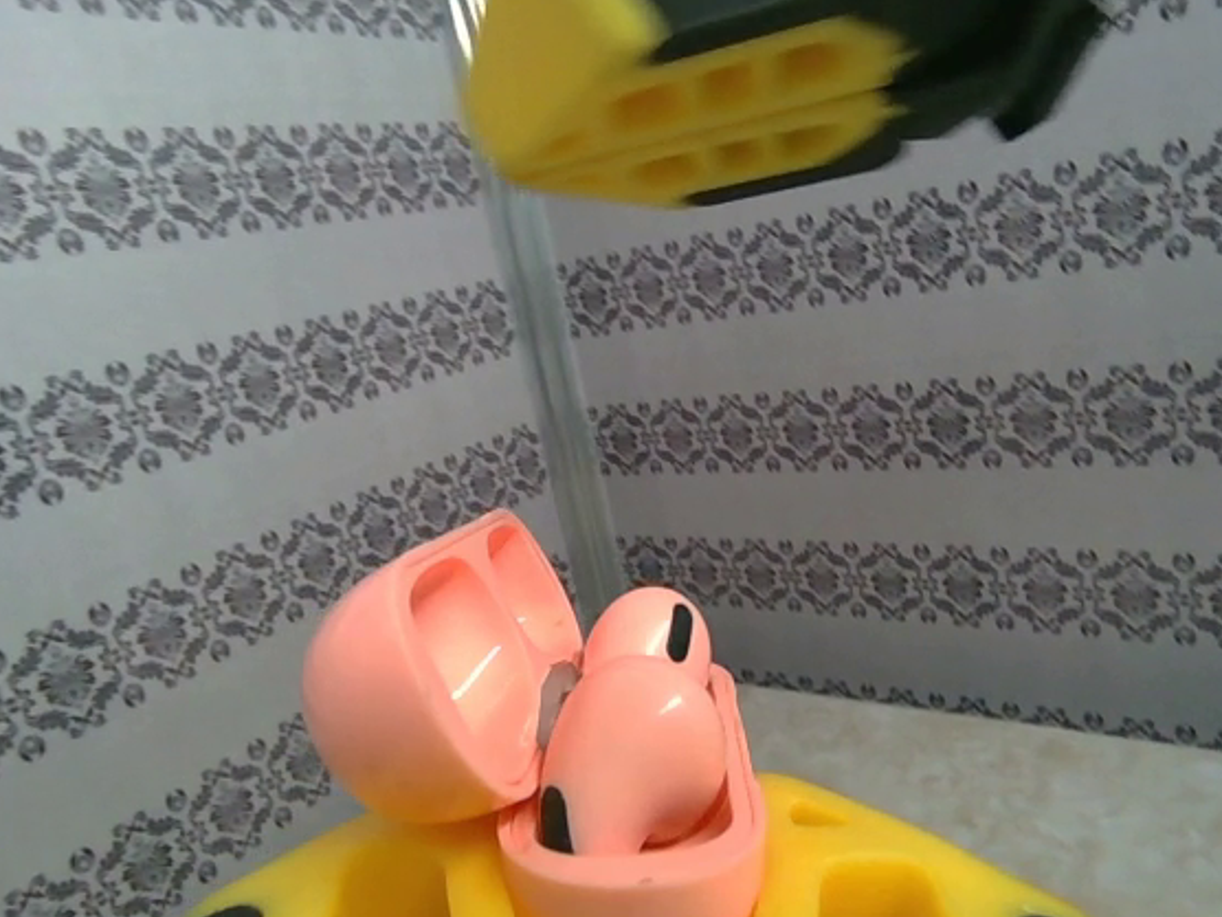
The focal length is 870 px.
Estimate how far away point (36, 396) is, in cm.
49.1
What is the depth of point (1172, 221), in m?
0.520
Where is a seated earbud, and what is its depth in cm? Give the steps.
Pixel: (634, 759)
Edges: (546, 755), (724, 755)
Size in pixels = 724 − 546 = 178 px
Real size ≈ 1.4 cm
Depth = focal length × real size / size in pixels = 870 × 1.4 / 178 = 6.8 cm
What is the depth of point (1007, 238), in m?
0.574
